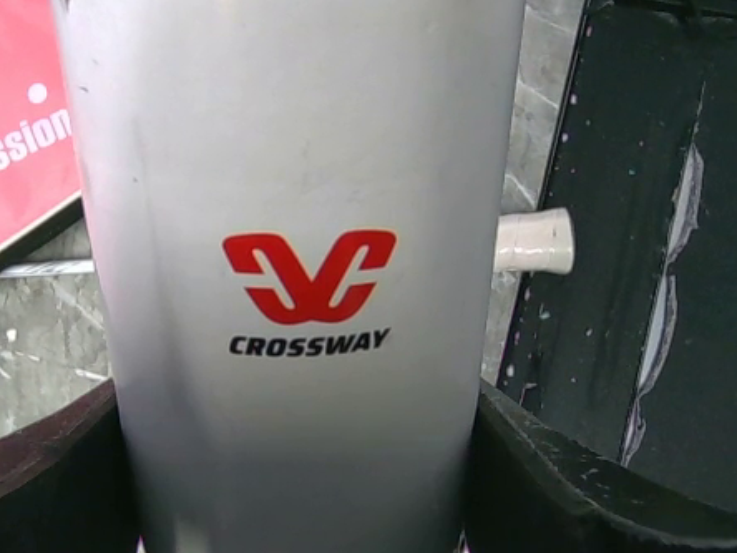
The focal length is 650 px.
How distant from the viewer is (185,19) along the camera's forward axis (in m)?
0.07

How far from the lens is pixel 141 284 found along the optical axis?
83 millimetres

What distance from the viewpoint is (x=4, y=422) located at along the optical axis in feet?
1.09

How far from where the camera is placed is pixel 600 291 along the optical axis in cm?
32.2

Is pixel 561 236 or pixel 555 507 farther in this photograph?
pixel 561 236

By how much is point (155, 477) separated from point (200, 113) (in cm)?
5.8

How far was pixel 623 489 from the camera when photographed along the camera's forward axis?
82mm

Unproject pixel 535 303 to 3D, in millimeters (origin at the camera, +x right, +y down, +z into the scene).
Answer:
(82, 13, 325)

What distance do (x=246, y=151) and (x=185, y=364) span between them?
3.1 centimetres

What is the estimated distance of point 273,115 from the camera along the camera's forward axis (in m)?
0.07

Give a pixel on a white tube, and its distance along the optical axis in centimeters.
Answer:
[306, 153], 7.2 centimeters

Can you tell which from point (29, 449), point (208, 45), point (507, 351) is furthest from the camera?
point (507, 351)

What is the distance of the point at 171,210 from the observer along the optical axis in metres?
0.08

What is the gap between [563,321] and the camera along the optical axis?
322 mm

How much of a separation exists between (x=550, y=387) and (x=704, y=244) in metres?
0.10

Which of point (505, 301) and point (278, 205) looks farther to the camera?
point (505, 301)

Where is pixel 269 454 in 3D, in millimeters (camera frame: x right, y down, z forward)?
(-14, 24, 88)

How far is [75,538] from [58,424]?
19 mm
